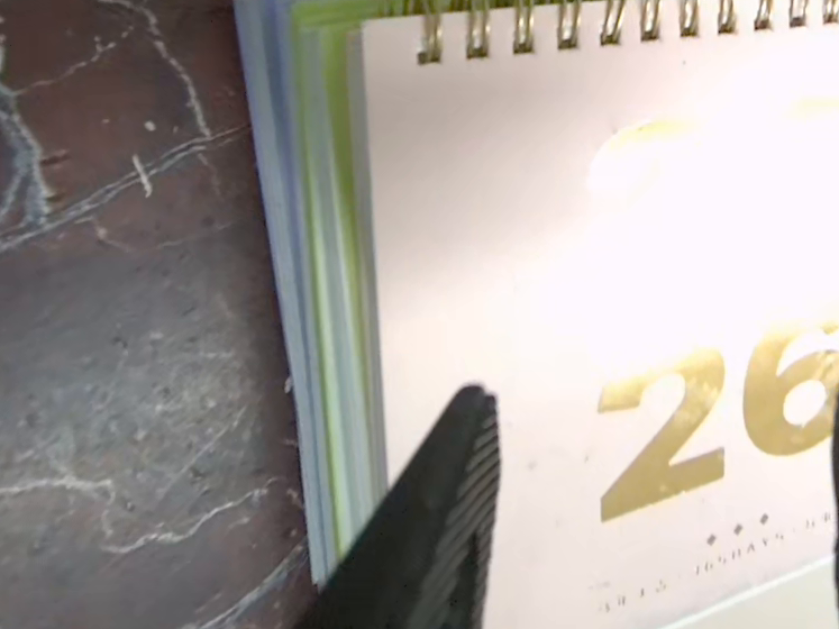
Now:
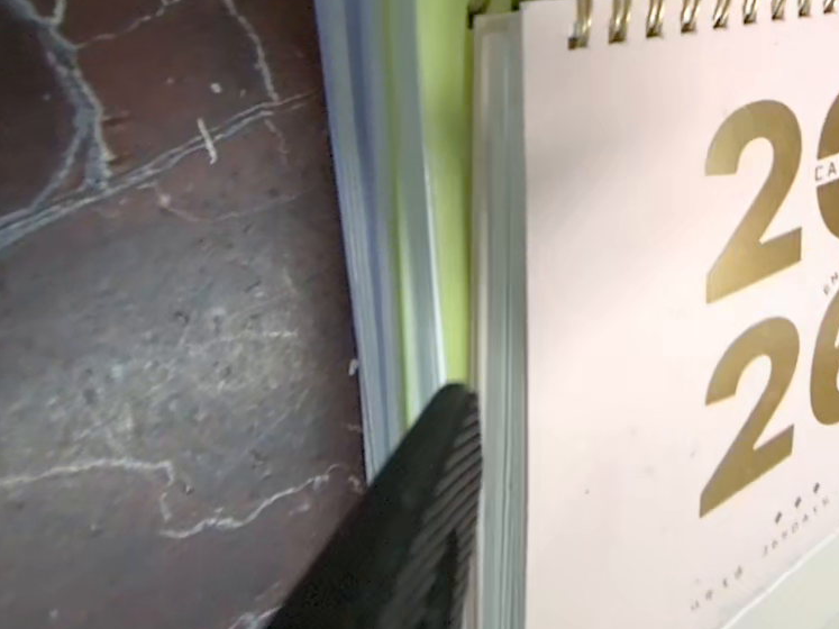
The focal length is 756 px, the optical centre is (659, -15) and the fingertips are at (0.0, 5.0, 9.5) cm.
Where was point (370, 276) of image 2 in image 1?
[296, 296]
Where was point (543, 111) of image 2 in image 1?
[398, 126]
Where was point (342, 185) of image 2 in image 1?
[269, 212]
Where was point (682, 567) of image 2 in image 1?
[582, 567]
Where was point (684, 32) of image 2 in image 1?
[570, 54]
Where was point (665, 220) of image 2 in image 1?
[542, 223]
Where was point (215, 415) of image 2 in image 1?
[154, 434]
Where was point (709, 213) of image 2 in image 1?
[593, 217]
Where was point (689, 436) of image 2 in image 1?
[580, 440]
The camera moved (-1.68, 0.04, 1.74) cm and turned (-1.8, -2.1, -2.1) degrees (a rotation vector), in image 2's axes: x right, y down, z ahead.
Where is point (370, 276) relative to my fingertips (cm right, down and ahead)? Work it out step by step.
Match in image 1: (296, 296)
Lens distortion: small
With the camera's turn undone = (296, 296) rotated by (1.8, 2.1, 2.1) degrees = (323, 251)
Parallax in x = 323 − 370 = -47 px
Pixels from centre = 323 − 659 = -336 px
Depth = (focal length × move right − pixels from centre × move ahead) / parallax = (756 × (-1.68) − (-336) × 1.74) / (-47) = (-1270.08 − (-584.64)) / (-47) = -685.44 / (-47) = 14.6 cm
Right of the camera ≈ -5.6 cm
Down from the camera ≈ 5.3 cm
From the fingertips = (right, down, depth) − fingertips = (-5.6, 5.3, 14.6) − (0.0, 5.0, 9.5) = (-5.6, 0.3, 5.1) cm
If I closed now, would that point be between the fingertips? no
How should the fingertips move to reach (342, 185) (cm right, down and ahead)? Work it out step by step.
Match in image 1: (269, 212)
Lens distortion: small
With the camera's turn undone = (269, 212) rotated by (1.8, 2.1, 2.1) degrees = (299, 169)
Parallax in x = 299 − 342 = -43 px
Pixels from centre = 299 − 659 = -360 px
Depth = (focal length × move right − pixels from centre × move ahead) / parallax = (756 × (-1.68) − (-360) × 1.74) / (-43) = (-1270.08 − (-626.4)) / (-43) = -643.68 / (-43) = 15.0 cm
Right of the camera ≈ -6.3 cm
Down from the camera ≈ 3.7 cm
From the fingertips = (right, down, depth) − fingertips = (-6.3, 3.7, 15.0) − (0.0, 5.0, 9.5) = (-6.3, -1.3, 5.5) cm
If I closed now, would that point be between the fingertips? no
